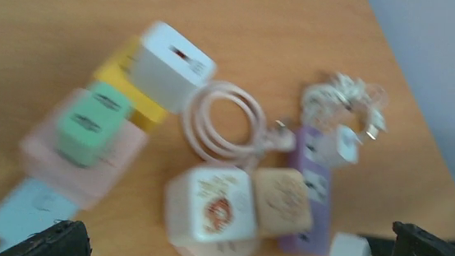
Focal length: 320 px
Which direction, right or left, would a camera pan that heads away from the purple power strip?
Answer:
Left.
To shift the view from the purple power strip toward the yellow block at pixel (149, 115), should the camera pan left or right?
Answer:
Left.
Suppose both were swapped for identical balls at the same spots. Which ball would appear tinier, the white adapter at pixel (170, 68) or the purple power strip?
Answer:
The purple power strip.
In a top-to-bottom list of what's in the photo, would the white adapter be placed ahead of the purple power strip?
Answer:
Yes.
Which side of the photo, top or bottom, should a crop start from so that the purple power strip disappears before the white adapter?
Answer:
Bottom.
